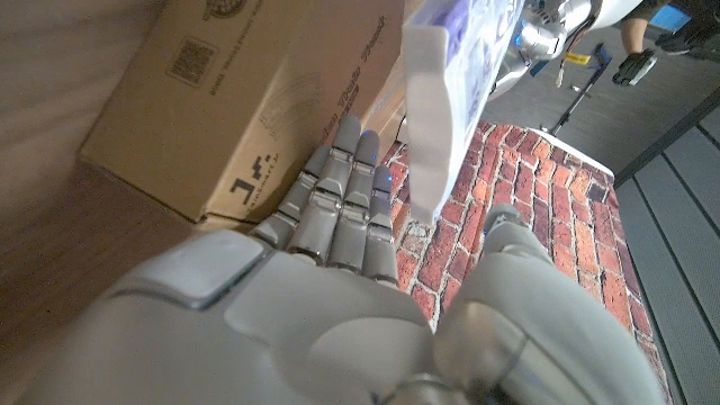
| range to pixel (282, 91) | 86 mm |
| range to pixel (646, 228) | 1743 mm |
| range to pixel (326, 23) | 91 mm |
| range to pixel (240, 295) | 61 mm |
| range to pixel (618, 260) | 751 mm |
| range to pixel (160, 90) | 87 mm |
